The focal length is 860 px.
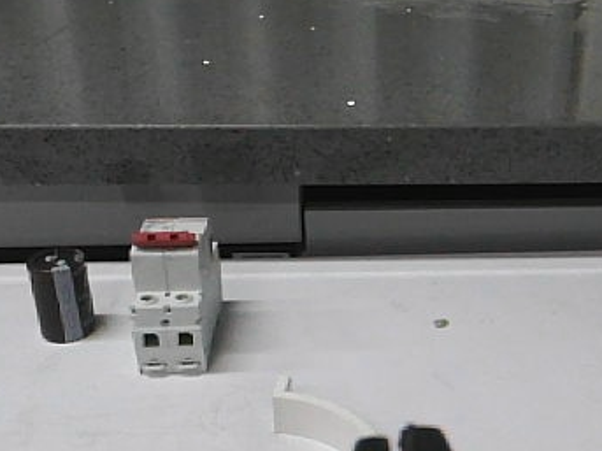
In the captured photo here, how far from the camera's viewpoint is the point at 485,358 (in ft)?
1.512

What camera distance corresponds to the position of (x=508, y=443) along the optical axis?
0.397 meters

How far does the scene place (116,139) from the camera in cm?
53.7

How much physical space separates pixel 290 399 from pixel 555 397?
5.33 inches

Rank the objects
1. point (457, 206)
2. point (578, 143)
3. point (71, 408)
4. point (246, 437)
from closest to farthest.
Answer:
1. point (246, 437)
2. point (71, 408)
3. point (578, 143)
4. point (457, 206)

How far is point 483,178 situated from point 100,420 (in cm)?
26.5

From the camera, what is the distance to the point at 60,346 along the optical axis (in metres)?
0.496

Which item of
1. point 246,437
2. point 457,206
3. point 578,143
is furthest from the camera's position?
point 457,206

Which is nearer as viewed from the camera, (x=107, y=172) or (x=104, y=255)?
(x=107, y=172)

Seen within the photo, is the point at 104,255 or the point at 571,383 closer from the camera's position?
the point at 571,383

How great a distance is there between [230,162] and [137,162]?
0.056 m

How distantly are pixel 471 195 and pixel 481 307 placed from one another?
8.7 centimetres

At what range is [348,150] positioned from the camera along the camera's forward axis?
0.531m

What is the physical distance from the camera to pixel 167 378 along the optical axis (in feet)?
1.514

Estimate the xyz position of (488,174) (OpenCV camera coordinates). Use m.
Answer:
(0.117, -0.032, 0.533)

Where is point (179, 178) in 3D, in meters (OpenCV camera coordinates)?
(-0.074, -0.029, 0.545)

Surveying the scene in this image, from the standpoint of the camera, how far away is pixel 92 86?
0.615 meters

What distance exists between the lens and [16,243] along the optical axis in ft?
1.929

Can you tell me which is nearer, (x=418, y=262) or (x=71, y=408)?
(x=71, y=408)

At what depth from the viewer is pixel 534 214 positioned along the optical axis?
0.560m

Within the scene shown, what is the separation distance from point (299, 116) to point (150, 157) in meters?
0.094

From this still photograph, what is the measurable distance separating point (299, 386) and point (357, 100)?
21.3 cm

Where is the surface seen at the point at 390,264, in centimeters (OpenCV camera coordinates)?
(5.9, 2.5, 56.5)
